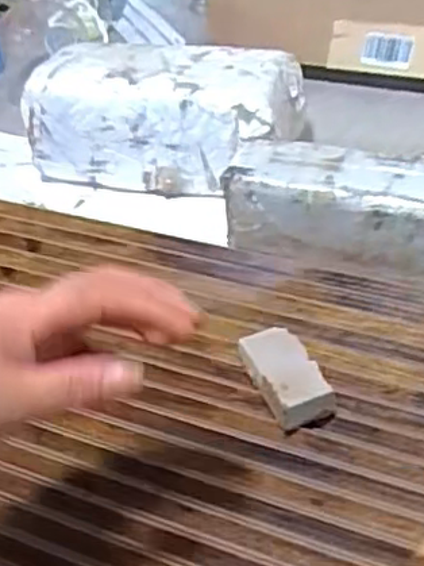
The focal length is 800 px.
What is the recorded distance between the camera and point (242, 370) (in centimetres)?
54.3

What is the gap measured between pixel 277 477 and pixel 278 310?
155mm

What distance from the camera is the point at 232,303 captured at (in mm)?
609

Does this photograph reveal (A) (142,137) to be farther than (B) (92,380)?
Yes

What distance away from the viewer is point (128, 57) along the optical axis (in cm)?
81.1

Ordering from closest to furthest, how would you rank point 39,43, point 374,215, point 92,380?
point 92,380 < point 374,215 < point 39,43

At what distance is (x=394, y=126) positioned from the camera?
973 mm

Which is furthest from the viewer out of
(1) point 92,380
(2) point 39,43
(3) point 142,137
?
(2) point 39,43

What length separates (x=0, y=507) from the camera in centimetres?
46.9

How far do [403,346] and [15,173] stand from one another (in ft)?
1.679

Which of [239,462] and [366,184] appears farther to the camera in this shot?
[366,184]

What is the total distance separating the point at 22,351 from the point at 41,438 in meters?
0.198

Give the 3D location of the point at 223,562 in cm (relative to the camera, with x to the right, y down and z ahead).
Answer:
(0.7, 15.6, 43.0)

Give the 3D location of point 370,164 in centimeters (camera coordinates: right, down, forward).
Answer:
(11.9, -8.8, 62.9)

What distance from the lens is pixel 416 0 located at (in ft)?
3.006

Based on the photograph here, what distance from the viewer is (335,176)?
61.4 cm

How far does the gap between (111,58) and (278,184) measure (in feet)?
0.942

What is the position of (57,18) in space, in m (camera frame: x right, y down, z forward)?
(-0.204, -0.342, 1.099)

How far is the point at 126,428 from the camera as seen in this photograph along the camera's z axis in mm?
513

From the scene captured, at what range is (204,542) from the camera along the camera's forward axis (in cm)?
44.0

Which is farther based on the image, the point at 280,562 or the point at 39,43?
the point at 39,43

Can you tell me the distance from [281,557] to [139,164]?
0.469 meters

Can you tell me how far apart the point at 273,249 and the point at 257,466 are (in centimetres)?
22.2
